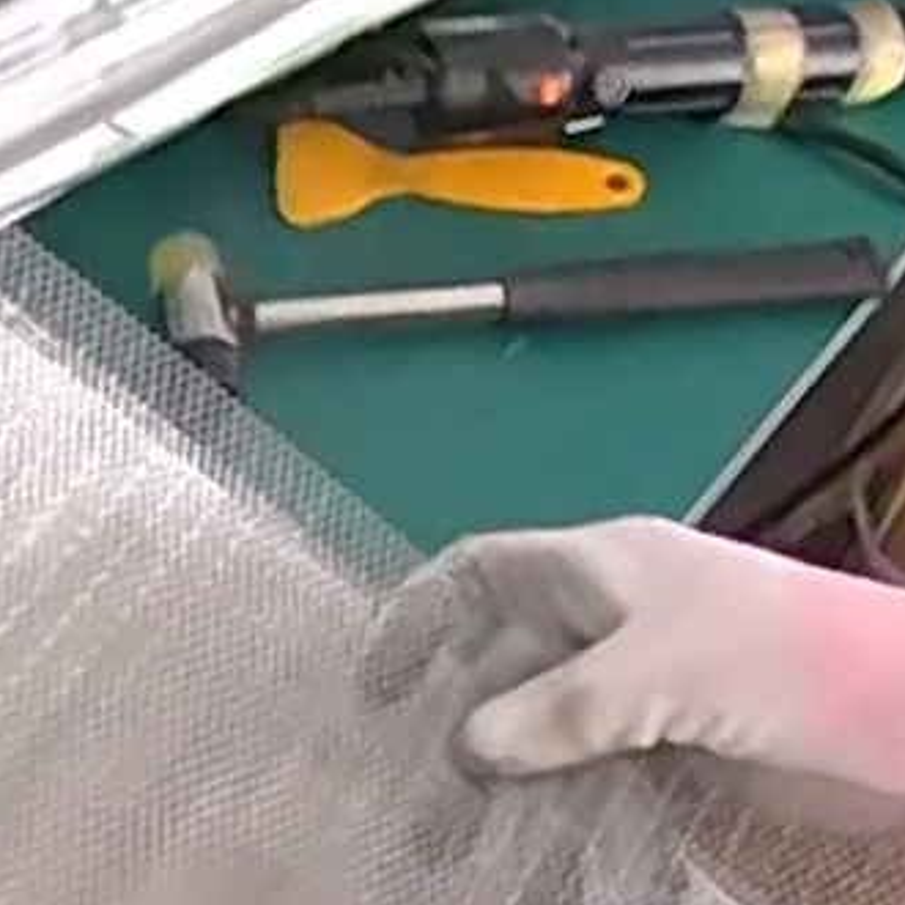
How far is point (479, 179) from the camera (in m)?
0.62
